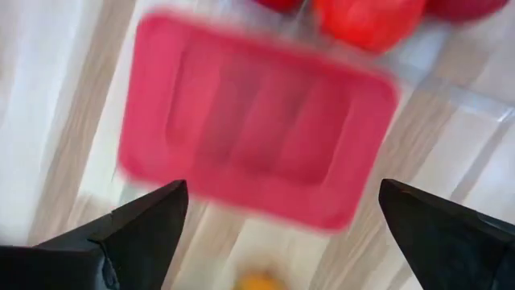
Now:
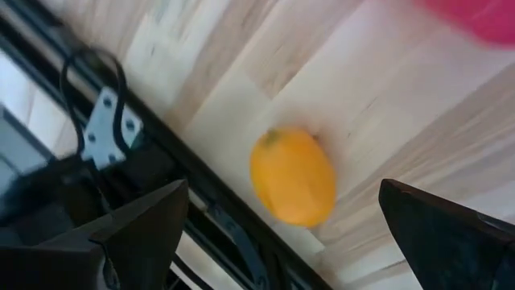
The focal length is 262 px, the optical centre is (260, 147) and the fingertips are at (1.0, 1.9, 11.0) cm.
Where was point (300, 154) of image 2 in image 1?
out of view
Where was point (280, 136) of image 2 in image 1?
[243, 286]
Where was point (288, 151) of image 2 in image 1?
out of view
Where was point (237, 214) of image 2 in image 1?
out of view
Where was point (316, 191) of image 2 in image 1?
out of view
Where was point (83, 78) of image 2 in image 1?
out of view
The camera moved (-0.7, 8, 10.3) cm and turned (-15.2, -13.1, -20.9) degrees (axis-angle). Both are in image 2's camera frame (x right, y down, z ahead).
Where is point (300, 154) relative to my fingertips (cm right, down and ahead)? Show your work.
In image 1: out of view, so can't triangulate
Depth ≈ 17.5 cm
Right of the camera = (x - centre x) · depth / focal length = (300 - 260) · 17.5 / 262 = 2.7 cm
Down from the camera = (y - centre y) · depth / focal length = (154 - 147) · 17.5 / 262 = 0.5 cm
From the fingertips = (right, down, depth) - fingertips = (2.7, 0.5, 17.5) - (1.0, 1.9, 11.0) = (1.7, -1.4, 6.5) cm
Between the fingers? no
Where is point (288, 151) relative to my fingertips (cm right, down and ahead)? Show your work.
In image 1: out of view, so can't triangulate
Depth ≈ 17.6 cm
Right of the camera = (x - centre x) · depth / focal length = (288 - 260) · 17.6 / 262 = 1.9 cm
Down from the camera = (y - centre y) · depth / focal length = (151 - 147) · 17.6 / 262 = 0.3 cm
From the fingertips = (right, down, depth) - fingertips = (1.9, 0.3, 17.6) - (1.0, 1.9, 11.0) = (0.9, -1.6, 6.6) cm
Between the fingers? no
